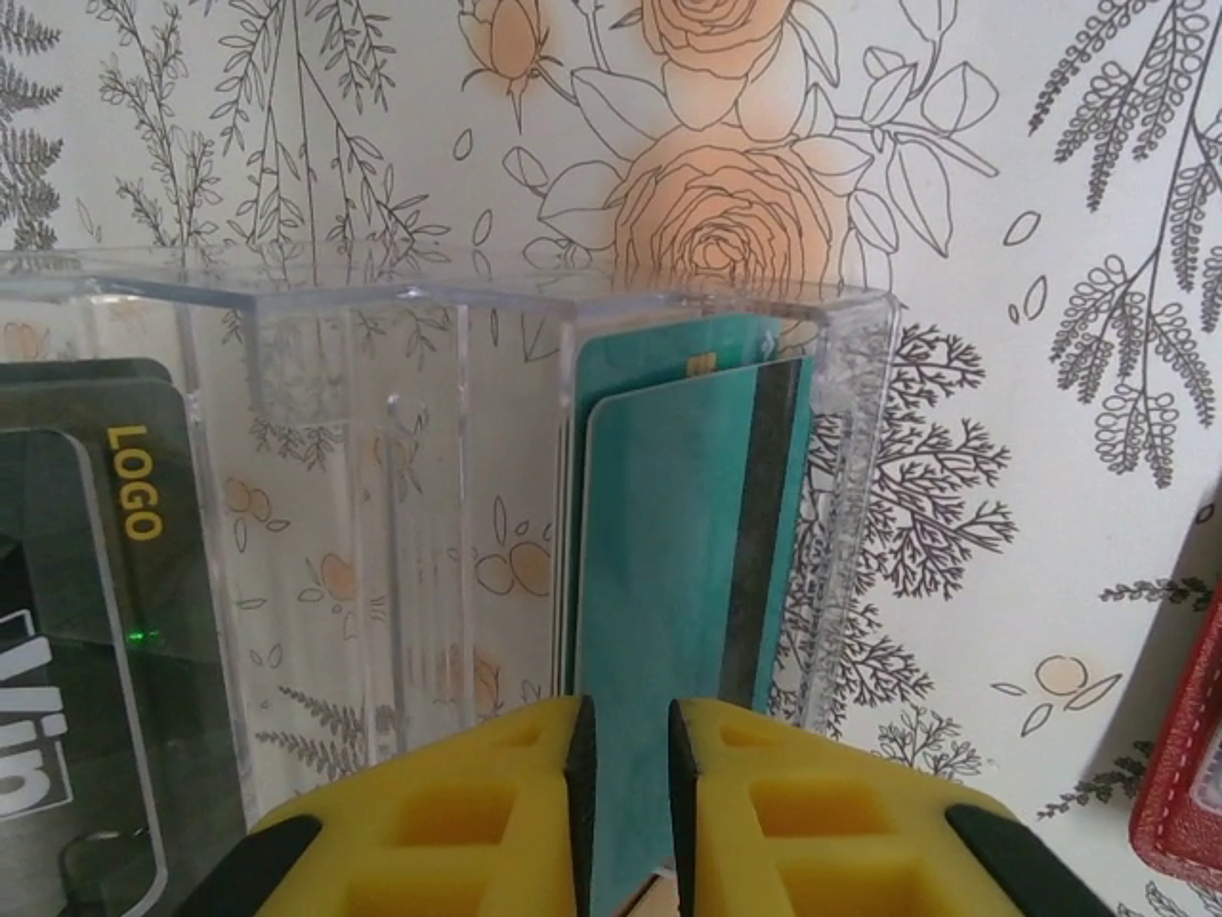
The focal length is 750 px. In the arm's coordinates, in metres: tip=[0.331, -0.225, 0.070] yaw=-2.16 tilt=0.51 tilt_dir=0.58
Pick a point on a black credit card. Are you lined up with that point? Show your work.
Black credit card: at (96, 574)
Spot straight below the gripper: (697, 651)
Gap right in the image ≈ -0.060 m
Gap up in the image ≈ 0.021 m
Image right, in the arm's axes = (cos(yaw), sin(yaw)) = (cos(-2.16), sin(-2.16)) = (-0.556, -0.831)
Image up, in the arm's axes = (-sin(yaw), cos(yaw)) = (0.831, -0.556)
Move = gap right × image right + gap up × image up = -0.060 × (-0.556, -0.831) + 0.021 × (0.831, -0.556) = (0.051, 0.038) m
Target = tip + move = (0.331, -0.225) + (0.051, 0.038) = (0.382, -0.187) m
Length of the move = √(0.051² + 0.038²) = 0.064 m
Lined up (within 0.02 m)? 0.064 ≥ 0.02, so no
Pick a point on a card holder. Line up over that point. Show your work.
Card holder: at (1182, 765)
Spot straight below the gripper: (697, 651)
Gap right in the image ≈ 0.067 m
Gap up in the image ≈ -0.016 m
Image right, in the arm's axes = (cos(yaw), sin(yaw)) = (cos(-2.16), sin(-2.16)) = (-0.556, -0.831)
Image up, in the arm's axes = (-sin(yaw), cos(yaw)) = (0.831, -0.556)
Move = gap right × image right + gap up × image up = 0.067 × (-0.556, -0.831) + (-0.016) × (0.831, -0.556) = (-0.051, -0.047) m
Target = tip + move = (0.331, -0.225) + (-0.051, -0.047) = (0.280, -0.272) m
Length of the move = √((-0.051)² + (-0.047)²) = 0.069 m
Already lined up (within 0.02 m)? 0.069 ≥ 0.02, so no
